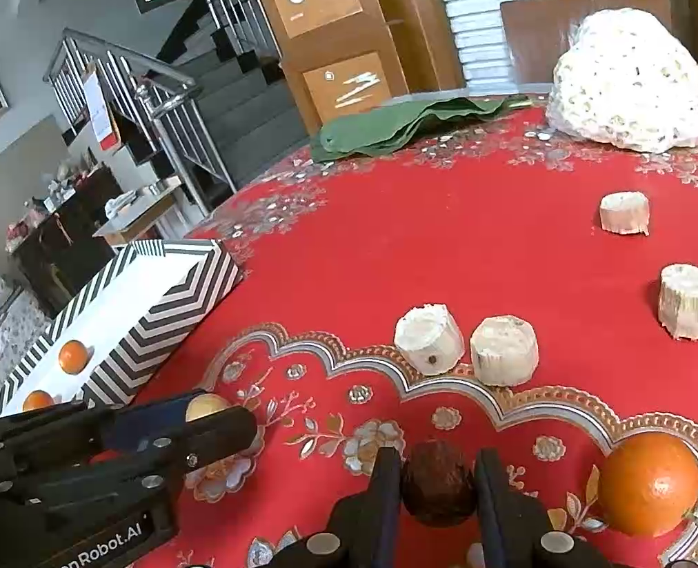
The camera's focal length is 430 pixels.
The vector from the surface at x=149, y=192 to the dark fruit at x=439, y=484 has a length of 286.7 centimeters.
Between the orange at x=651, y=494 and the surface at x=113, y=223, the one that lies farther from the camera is the surface at x=113, y=223.
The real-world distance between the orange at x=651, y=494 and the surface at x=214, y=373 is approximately 23.6 centimeters.
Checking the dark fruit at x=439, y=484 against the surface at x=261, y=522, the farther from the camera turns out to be the surface at x=261, y=522.
